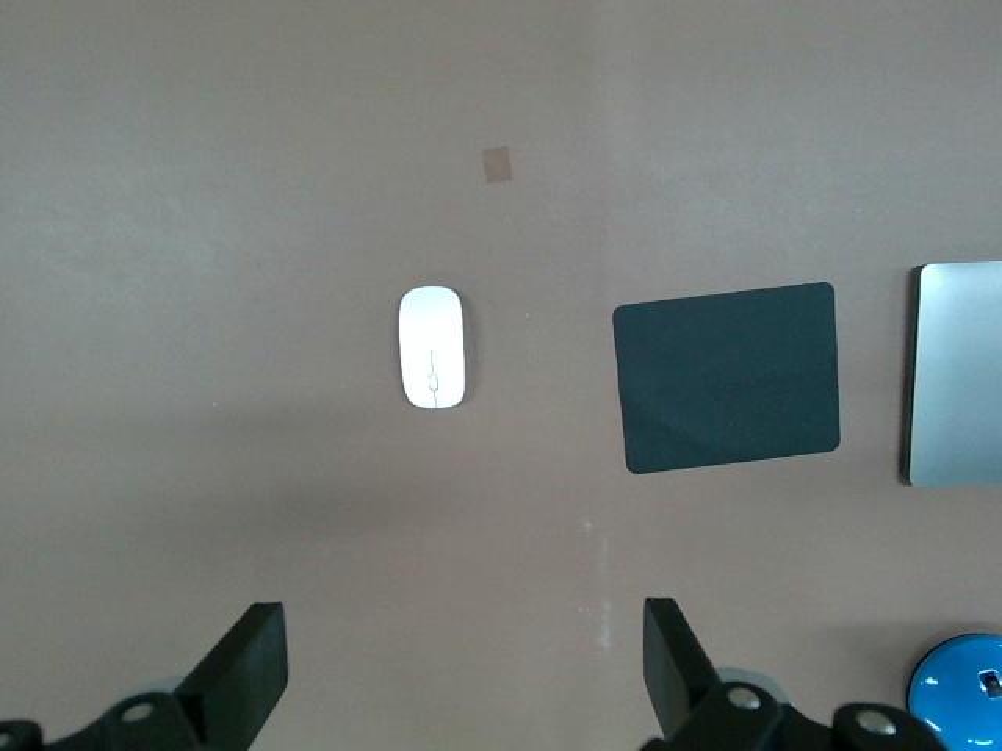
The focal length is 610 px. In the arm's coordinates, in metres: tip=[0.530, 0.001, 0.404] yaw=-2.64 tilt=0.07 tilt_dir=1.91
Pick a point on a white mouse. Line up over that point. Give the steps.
White mouse: pixel (432, 359)
Where the gripper would land: (500, 378)
Error right in the picture ≈ -0.062 m
Error up in the picture ≈ 0.020 m
Picture right, in the arm's axes = (cos(yaw), sin(yaw)) = (cos(-2.64), sin(-2.64)) = (-0.877, -0.481)
Picture up, in the arm's axes = (-sin(yaw), cos(yaw)) = (0.481, -0.877)
Move = error right × picture right + error up × picture up = -0.062 × (-0.877, -0.481) + 0.020 × (0.481, -0.877) = (0.064, 0.012) m
Target = tip + move = (0.530, 0.001) + (0.064, 0.012) = (0.594, 0.013) m
Length of the move = √(0.064² + 0.012²) = 0.065 m
Lined up before the move (within 0.02 m)? 0.065 ≥ 0.02, so no
